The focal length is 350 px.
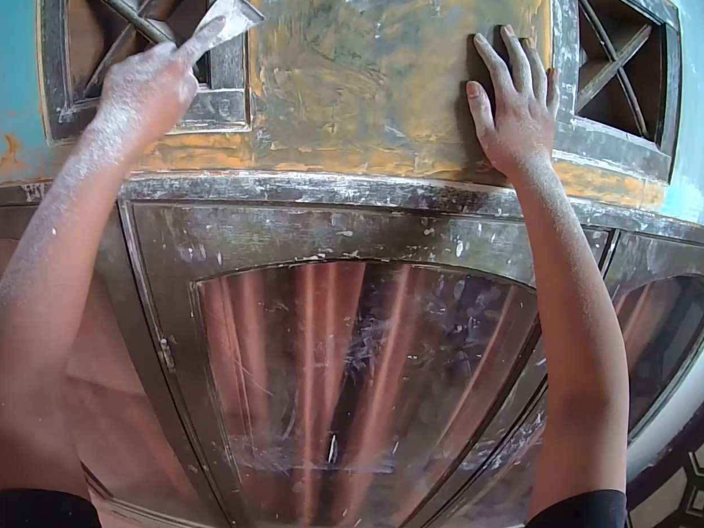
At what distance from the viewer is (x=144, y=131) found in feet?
0.830

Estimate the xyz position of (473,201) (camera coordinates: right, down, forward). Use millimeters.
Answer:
(153, -75, 414)

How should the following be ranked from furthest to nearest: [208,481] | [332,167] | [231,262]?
[208,481] > [231,262] > [332,167]

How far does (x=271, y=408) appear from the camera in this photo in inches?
39.63

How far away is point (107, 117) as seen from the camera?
0.231 meters

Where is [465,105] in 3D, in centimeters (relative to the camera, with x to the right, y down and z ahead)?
(13.5, -17.2, 35.2)

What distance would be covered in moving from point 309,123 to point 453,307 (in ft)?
1.126

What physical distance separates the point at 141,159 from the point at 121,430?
4.334 feet

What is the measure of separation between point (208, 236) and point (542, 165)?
42.3cm

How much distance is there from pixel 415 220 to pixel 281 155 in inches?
7.28

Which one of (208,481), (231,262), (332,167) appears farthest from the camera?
(208,481)

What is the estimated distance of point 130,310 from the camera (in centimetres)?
49.9

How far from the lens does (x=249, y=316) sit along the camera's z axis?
802 mm

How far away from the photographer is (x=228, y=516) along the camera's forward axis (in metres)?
0.994

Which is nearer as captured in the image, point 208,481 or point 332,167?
point 332,167

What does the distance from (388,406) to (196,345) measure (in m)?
0.566

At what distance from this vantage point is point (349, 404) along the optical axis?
0.890m

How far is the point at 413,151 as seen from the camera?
0.381 metres

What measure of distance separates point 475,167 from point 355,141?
0.486 ft

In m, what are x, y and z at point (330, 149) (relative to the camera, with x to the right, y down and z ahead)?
(-0.022, -0.127, 0.376)

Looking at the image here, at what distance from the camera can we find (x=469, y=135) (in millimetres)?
369

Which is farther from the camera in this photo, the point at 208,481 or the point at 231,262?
the point at 208,481
